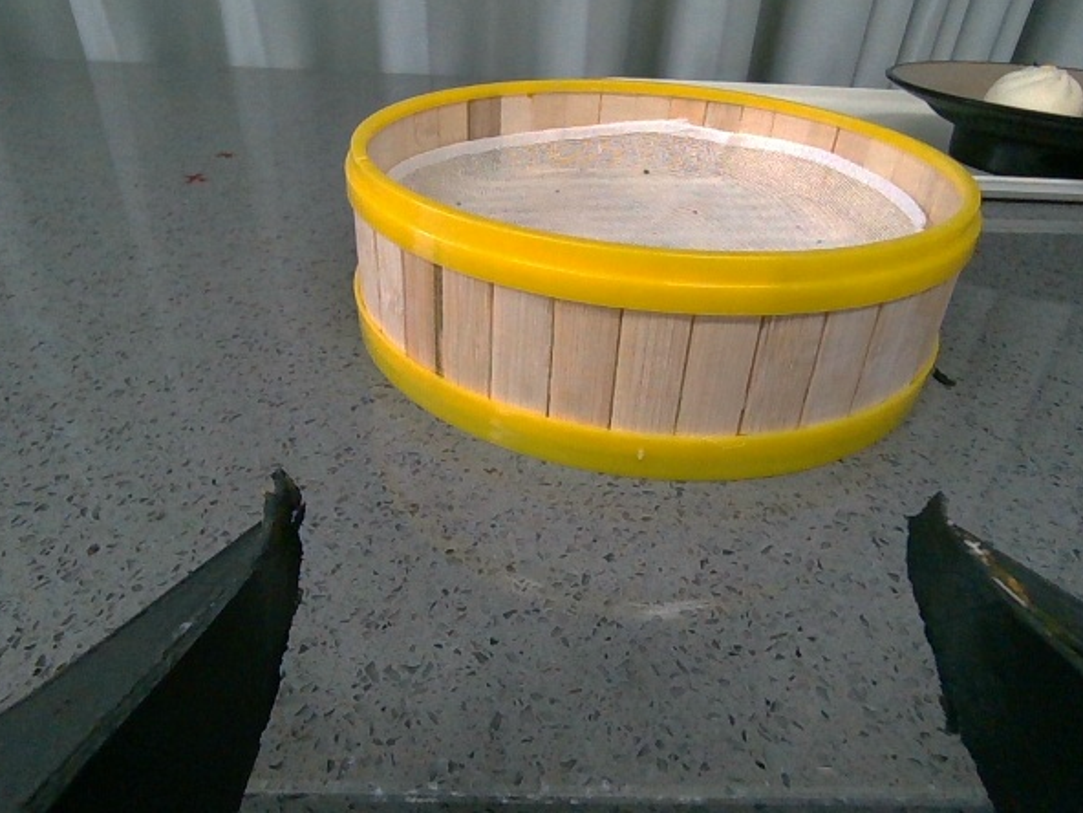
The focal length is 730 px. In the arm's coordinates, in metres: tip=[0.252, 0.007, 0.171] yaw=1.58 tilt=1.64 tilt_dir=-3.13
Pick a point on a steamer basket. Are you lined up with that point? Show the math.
Steamer basket: at (575, 350)
Where the gripper would land, going straight down: (573, 805)
Gap right in the picture ≈ 0.003 m
Gap up in the picture ≈ 0.091 m
Picture right, in the arm's axes = (cos(yaw), sin(yaw)) = (cos(1.58), sin(1.58)) = (-0.009, 1.000)
Picture up, in the arm's axes = (-sin(yaw), cos(yaw)) = (-1.000, -0.009)
Move = gap right · picture right + gap up · picture up = 0.003 · (-0.009, 1.000) + 0.091 · (-1.000, -0.009) = (-0.091, 0.002) m
Target = tip + move = (0.252, 0.007) + (-0.091, 0.002) = (0.161, 0.009) m
Distance to move = √((-0.091)² + 0.002²) = 0.091 m
Lined up (within 0.02 m)? 0.091 ≥ 0.02, so no
